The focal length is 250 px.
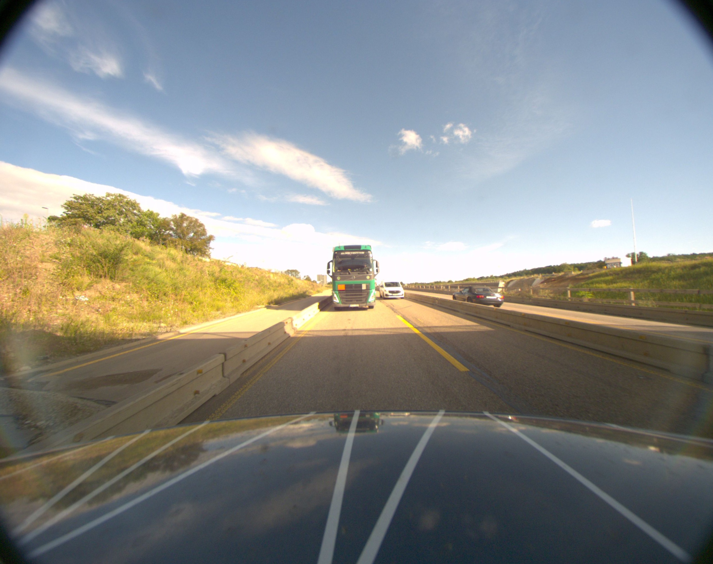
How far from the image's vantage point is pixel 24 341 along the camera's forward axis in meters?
6.42

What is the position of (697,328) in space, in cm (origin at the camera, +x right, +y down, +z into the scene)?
(1190, 152, 877)

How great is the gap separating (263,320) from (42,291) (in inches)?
308

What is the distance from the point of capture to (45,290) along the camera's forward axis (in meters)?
10.1

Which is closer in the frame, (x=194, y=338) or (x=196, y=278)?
(x=194, y=338)

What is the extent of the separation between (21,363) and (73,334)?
3908 mm

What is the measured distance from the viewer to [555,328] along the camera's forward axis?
6070 mm

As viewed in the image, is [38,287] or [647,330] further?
[38,287]

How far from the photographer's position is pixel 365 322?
10552 millimetres

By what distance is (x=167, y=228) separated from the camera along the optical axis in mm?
53534

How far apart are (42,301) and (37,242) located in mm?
5444

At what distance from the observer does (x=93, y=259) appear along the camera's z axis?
12310 millimetres

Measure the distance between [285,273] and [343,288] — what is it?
41634 mm

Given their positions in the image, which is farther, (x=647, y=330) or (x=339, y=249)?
(x=339, y=249)

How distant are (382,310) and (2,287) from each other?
1563cm

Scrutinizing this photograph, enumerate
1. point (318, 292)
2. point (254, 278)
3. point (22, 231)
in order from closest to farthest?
point (22, 231), point (254, 278), point (318, 292)

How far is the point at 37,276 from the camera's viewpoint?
10.1 metres

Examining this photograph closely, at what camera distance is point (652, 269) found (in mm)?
43373

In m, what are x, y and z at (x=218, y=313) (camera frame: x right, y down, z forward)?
(-7.60, 1.56, 13.67)

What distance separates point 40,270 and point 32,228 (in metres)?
6.26

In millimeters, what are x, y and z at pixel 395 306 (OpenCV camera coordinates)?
(2476, 1404, 16440)

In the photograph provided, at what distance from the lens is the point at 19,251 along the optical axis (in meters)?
11.0

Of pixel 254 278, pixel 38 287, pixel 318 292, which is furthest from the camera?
pixel 318 292
